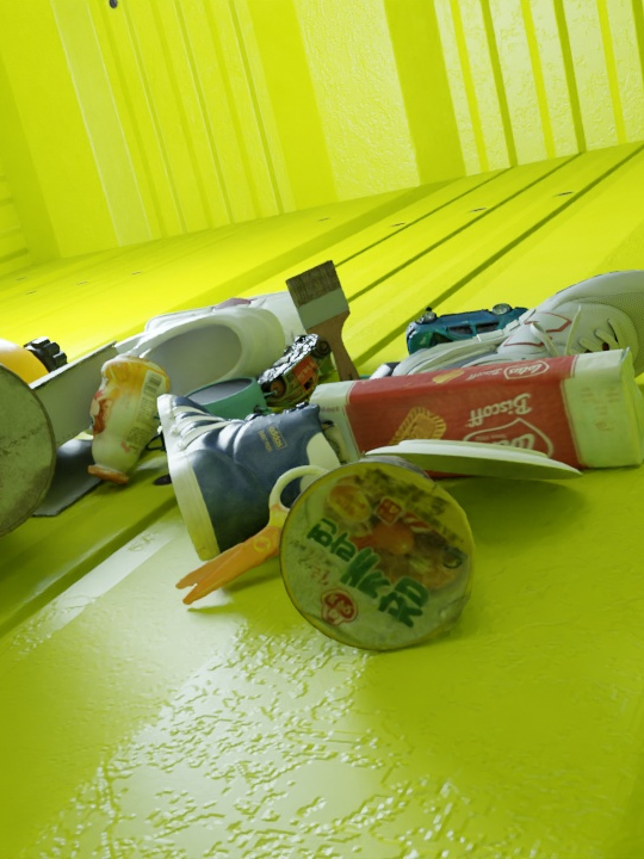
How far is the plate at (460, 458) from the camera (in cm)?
68.7
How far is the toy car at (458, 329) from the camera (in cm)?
102.5
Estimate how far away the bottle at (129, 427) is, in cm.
95.7
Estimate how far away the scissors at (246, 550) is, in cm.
68.5
